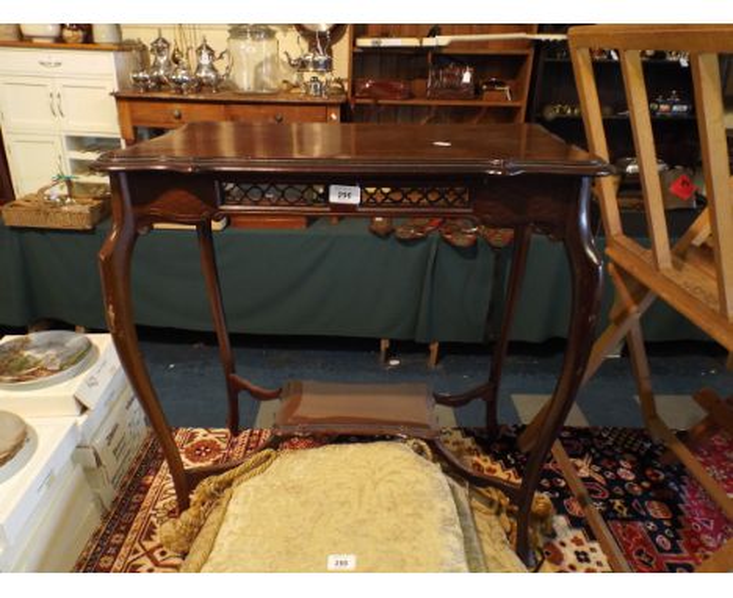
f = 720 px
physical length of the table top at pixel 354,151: 28.9 inches
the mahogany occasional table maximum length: 27.3 inches
